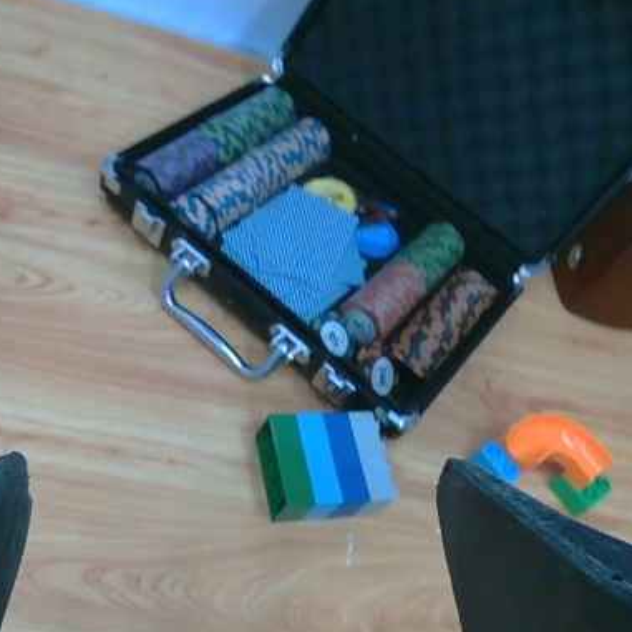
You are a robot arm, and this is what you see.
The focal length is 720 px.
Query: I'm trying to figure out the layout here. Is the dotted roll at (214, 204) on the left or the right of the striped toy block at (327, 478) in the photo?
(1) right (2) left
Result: 2
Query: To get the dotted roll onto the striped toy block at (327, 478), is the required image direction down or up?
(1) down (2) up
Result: 1
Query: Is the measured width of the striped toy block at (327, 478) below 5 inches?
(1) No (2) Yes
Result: 2
